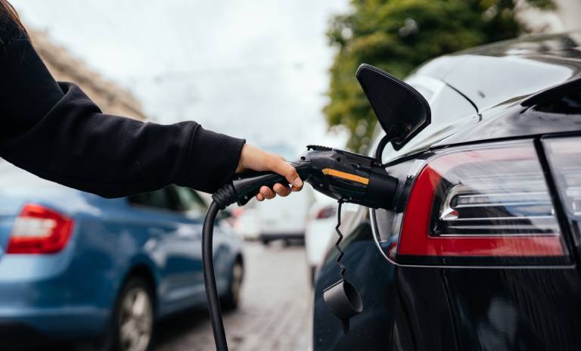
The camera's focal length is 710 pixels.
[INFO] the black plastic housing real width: 77 mm.
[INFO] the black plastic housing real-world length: 251 mm.
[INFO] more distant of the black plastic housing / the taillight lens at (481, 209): The black plastic housing.
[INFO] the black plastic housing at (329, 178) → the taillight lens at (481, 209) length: 258 mm.
